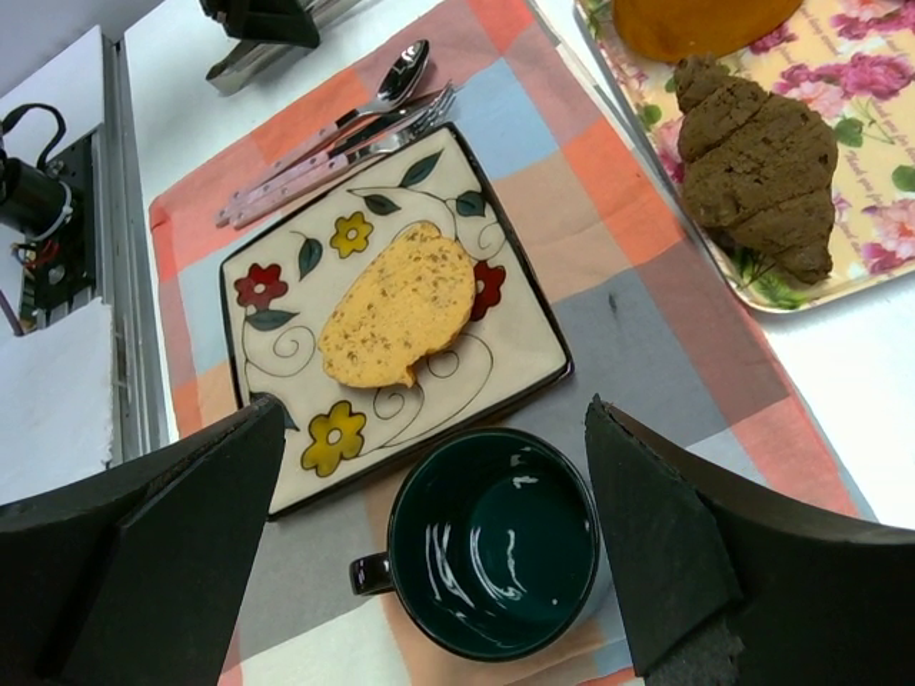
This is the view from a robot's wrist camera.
To turn away from the flowered square plate seen at (x=288, y=279), should the wrist camera pan right or left?
Answer: right
Drag the flowered square plate seen at (x=288, y=279) horizontally toward the nearest side edge of the frame. Which of its sides is at the back, left or right?
Answer: right
